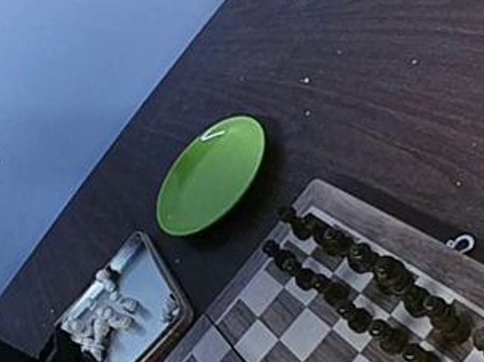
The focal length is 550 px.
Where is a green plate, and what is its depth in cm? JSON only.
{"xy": [212, 175], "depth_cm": 59.3}
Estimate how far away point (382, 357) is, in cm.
29.5
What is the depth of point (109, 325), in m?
0.565
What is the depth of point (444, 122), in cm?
39.3
